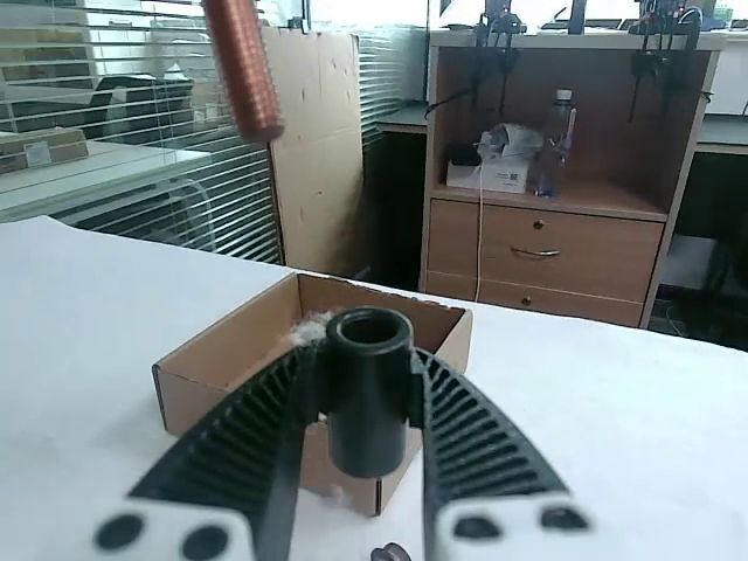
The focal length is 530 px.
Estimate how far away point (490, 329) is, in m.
0.467
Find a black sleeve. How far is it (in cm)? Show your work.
Pixel: (371, 403)
Edge pixels: (360, 477), (371, 308)
Size in pixels = √((371 - 360)² + (477 - 308)²) = 169 px
Physical size ≈ 4.4 cm
Distance = focal length × physical size / size in pixels = 530 × 4.4 / 169 = 13.8 cm
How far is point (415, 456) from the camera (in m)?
0.318
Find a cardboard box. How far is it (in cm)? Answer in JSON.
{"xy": [223, 364], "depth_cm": 36.0}
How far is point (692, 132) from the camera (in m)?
1.433
